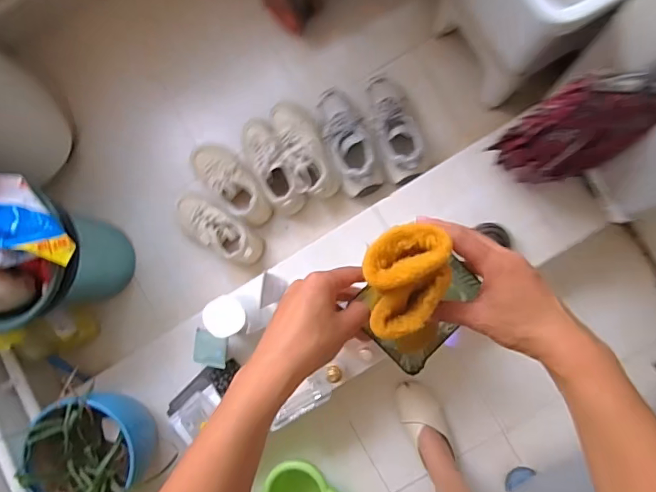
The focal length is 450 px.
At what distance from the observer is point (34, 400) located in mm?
933

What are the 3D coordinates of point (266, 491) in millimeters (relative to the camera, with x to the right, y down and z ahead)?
(-127, 502, 928)

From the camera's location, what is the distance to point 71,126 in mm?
1063

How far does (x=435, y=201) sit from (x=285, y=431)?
1.990 feet

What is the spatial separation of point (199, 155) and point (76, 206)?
0.305 m

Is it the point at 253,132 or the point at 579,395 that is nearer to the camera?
the point at 579,395

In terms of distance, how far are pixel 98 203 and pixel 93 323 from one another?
28.3 centimetres

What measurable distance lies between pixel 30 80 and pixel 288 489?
1069 mm

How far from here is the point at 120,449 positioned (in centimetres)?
85.6

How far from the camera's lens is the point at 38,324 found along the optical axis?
35.53 inches

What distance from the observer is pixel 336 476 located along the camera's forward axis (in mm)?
1011

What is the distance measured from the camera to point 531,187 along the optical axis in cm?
87.3

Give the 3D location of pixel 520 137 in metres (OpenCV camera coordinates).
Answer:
(0.327, -0.184, 0.767)

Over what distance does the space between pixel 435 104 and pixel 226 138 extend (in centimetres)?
52.7

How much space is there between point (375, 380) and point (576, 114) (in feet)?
2.211

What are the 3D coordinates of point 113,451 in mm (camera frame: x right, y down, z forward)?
(-401, 384, 847)

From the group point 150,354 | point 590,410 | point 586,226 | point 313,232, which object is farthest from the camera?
point 313,232

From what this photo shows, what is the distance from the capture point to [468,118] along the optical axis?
3.445 ft

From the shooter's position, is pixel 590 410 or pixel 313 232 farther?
pixel 313 232

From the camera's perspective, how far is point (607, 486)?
29.9cm

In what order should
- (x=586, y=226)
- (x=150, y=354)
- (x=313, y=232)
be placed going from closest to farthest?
1. (x=586, y=226)
2. (x=150, y=354)
3. (x=313, y=232)

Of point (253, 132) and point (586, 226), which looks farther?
point (253, 132)

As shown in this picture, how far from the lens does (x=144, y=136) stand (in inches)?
44.46
